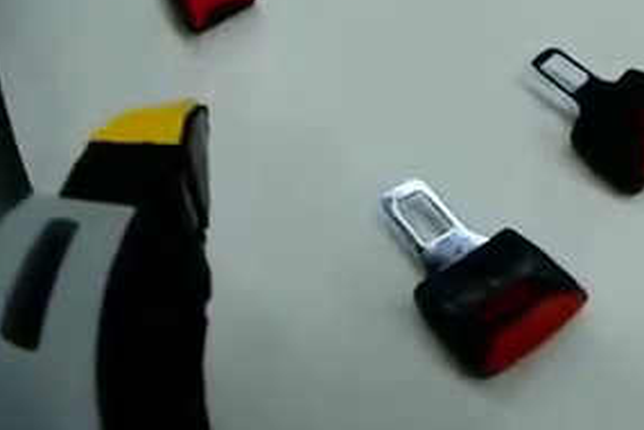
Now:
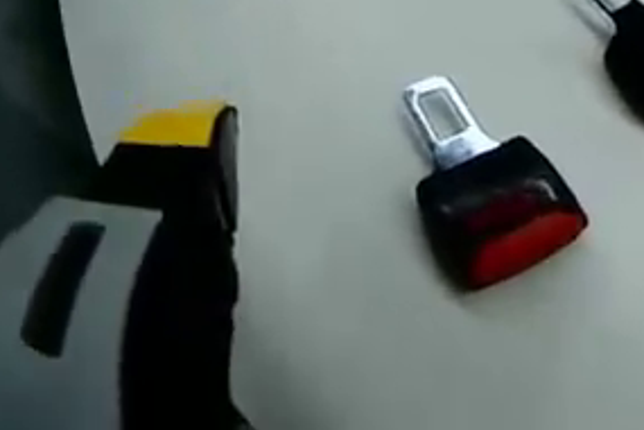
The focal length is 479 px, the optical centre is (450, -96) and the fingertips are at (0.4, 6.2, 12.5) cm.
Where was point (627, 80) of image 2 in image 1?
[597, 156]
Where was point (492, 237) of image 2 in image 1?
[500, 326]
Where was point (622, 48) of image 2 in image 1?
[588, 127]
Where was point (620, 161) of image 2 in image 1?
[604, 234]
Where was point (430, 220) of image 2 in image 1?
[434, 320]
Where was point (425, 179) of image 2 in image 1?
[422, 283]
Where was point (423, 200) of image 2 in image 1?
[423, 302]
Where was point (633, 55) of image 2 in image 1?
[600, 132]
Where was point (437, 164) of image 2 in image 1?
[429, 266]
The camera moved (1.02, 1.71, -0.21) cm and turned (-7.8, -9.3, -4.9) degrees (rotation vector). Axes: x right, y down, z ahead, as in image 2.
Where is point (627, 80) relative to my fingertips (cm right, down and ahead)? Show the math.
Same point in image 1: (597, 156)
Lens distortion: noticeable, but triangulation still works here
Without the rotation = (597, 156) rotated by (7.8, 9.3, 4.9) degrees = (655, 105)
Disparity in x = 655 − 627 = 28 px
Pixels from centre = 655 − 450 = 205 px
Depth = (focal length × move right − pixels from centre × move ahead) / disparity = (479 × 1.02 − 205 × (-0.21)) / 28 = (488.58 − (-43.05)) / 28 = 531.63 / 28 = 19.0 cm
Right of the camera ≈ 7.8 cm
Down from the camera ≈ 7.7 cm
From the fingertips = (right, down, depth) − fingertips = (7.8, 7.7, 19.0) − (0.4, 6.2, 12.5) = (7.4, 1.5, 6.5) cm
If I closed now, would that point be between the fingertips? no
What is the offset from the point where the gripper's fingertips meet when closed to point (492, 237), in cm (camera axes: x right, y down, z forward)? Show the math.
Same point in image 1: (500, 326)
Lens distortion: too large to triangulate
Depth ≈ 12.5 cm
Right of the camera ≈ 1.3 cm
Down from the camera ≈ 10.6 cm
From the fingertips = (right, down, depth) − fingertips = (1.3, 10.6, 12.5) − (0.4, 6.2, 12.5) = (0.9, 4.4, 0.0) cm
If I closed now, would that point be between the fingertips? no
